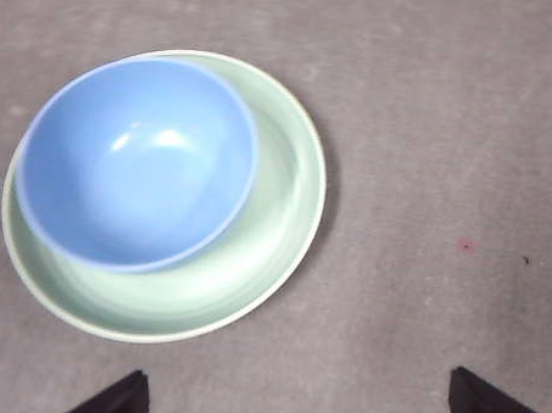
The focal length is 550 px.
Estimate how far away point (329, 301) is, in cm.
34.1
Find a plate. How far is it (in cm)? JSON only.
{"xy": [276, 227], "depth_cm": 35.2}
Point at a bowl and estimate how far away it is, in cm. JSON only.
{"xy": [135, 158], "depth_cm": 37.3}
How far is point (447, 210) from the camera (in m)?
0.361
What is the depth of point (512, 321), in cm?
33.4
